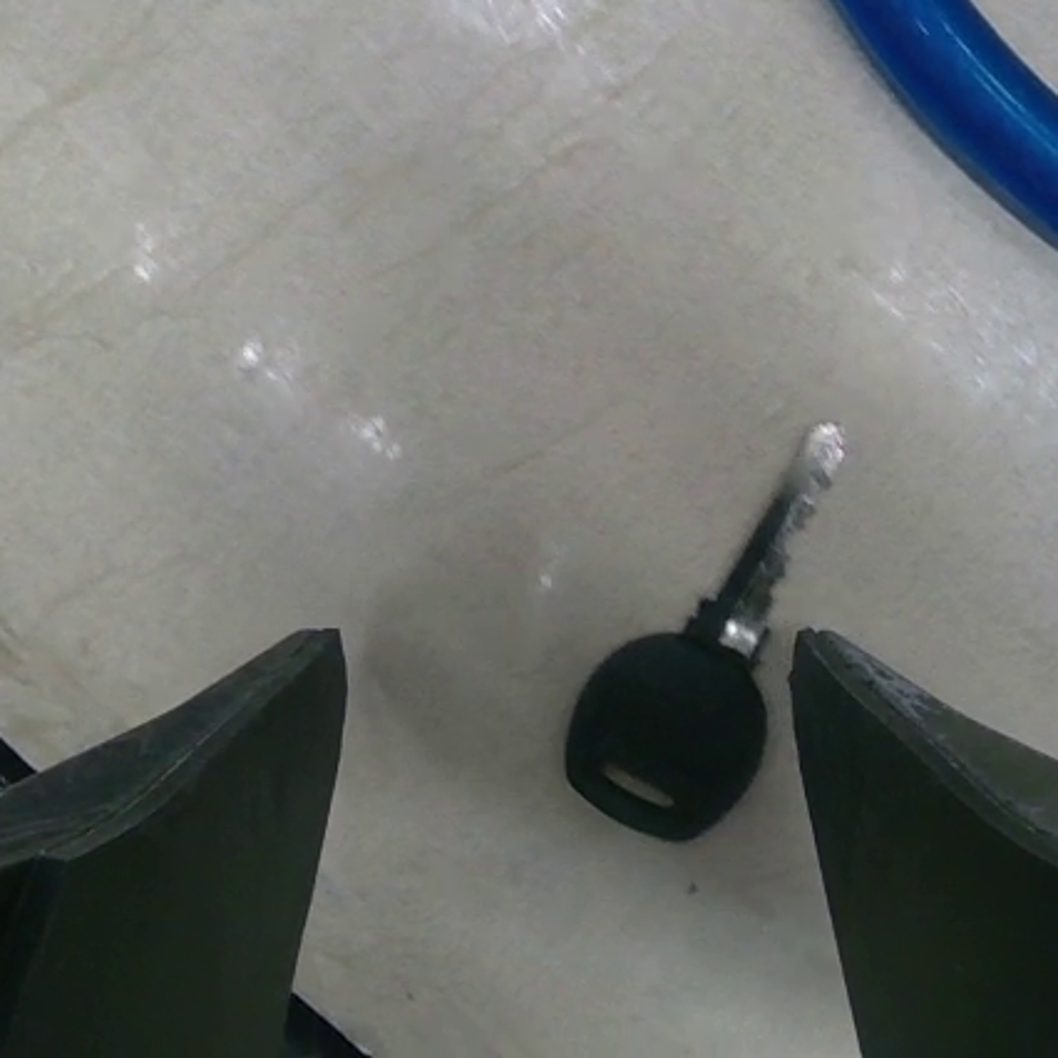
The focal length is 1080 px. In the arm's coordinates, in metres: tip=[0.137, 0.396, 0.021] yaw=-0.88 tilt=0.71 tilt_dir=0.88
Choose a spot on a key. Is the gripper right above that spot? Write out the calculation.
Key: at (723, 634)
Where the gripper would land: (577, 649)
Offset right in the picture: about 0.021 m
Offset up in the picture: about 0.003 m
Picture right, in the arm's axes = (cos(yaw), sin(yaw)) = (cos(-0.88), sin(-0.88)) = (0.637, -0.771)
Picture up, in the arm's axes = (-sin(yaw), cos(yaw)) = (0.771, 0.637)
Move = offset right * picture right + offset up * picture up = 0.021 * (0.637, -0.771) + 0.003 * (0.771, 0.637) = (0.016, -0.014) m
Target = tip + move = (0.137, 0.396) + (0.016, -0.014) = (0.153, 0.382) m
Length of the move = sqrt(0.016^2 + (-0.014)^2) = 0.021 m
Lined up (within 0.02 m)? 0.021 >= 0.02, so no
